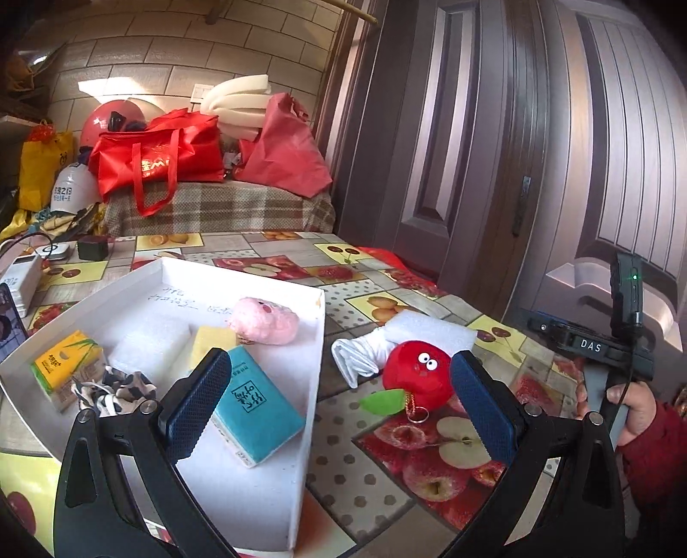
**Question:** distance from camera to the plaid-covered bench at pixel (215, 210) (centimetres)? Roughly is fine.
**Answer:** 68 centimetres

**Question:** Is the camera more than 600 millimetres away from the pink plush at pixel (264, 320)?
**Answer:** no

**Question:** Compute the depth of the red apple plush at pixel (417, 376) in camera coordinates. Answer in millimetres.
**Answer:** 195 millimetres

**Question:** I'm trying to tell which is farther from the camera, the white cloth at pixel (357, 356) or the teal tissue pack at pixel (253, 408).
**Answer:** the white cloth

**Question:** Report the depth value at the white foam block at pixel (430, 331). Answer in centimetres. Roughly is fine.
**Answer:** 25 centimetres

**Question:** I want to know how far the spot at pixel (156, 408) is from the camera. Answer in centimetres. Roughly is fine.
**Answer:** 6 centimetres

